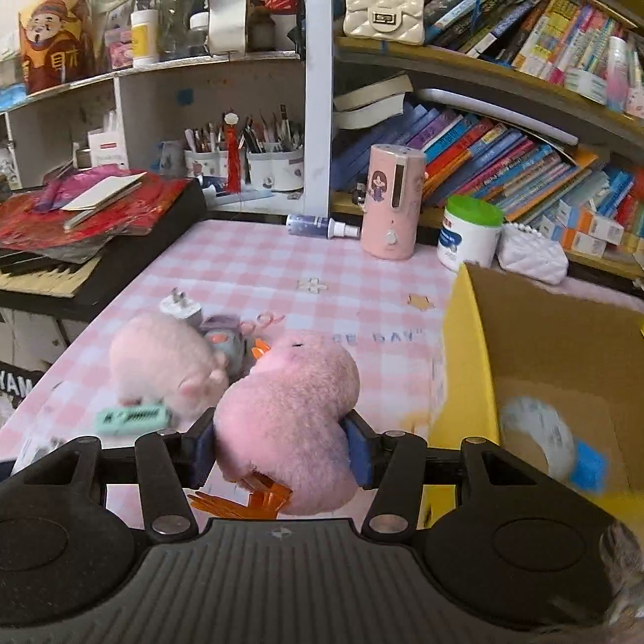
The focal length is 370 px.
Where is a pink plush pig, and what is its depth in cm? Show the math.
Location: (161, 360)
Endpoints: (161, 401), (180, 320)
Apparent span = sqrt((180 - 161)^2 + (401 - 320)^2) = 83 px
Physical span ≈ 6.9 cm
Depth = focal length * physical span / apparent span = 370 * 6.9 / 83 = 30.8 cm
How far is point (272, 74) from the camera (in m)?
0.727
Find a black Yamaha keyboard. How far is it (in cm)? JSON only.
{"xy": [68, 296], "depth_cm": 45.6}
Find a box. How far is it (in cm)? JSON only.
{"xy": [521, 323], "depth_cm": 30.0}
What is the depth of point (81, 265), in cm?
51.3
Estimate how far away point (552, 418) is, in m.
0.254
